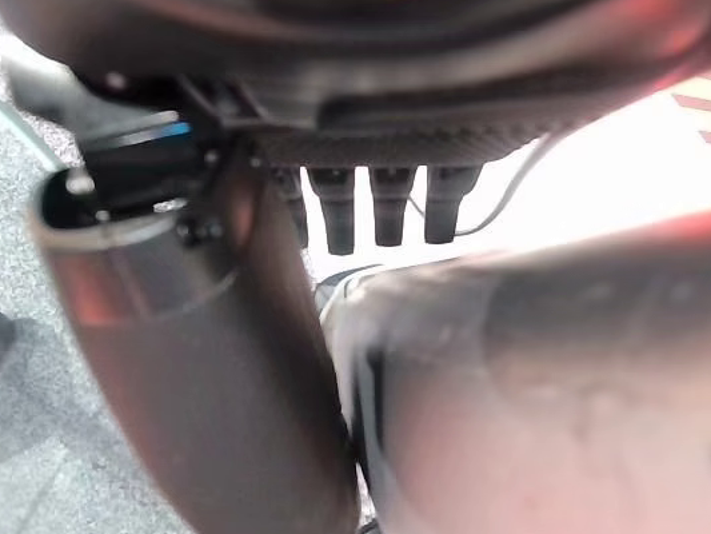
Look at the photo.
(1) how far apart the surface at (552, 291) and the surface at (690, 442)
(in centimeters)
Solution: Just about 2.9 cm.
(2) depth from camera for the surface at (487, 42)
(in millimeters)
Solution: About 45 mm.
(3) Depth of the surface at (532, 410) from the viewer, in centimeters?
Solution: I'd say 6.1 cm.
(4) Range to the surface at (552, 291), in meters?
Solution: Roughly 0.068 m.
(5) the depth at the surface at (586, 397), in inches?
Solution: 2.2 in.
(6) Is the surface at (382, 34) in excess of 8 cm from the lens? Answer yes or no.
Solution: no
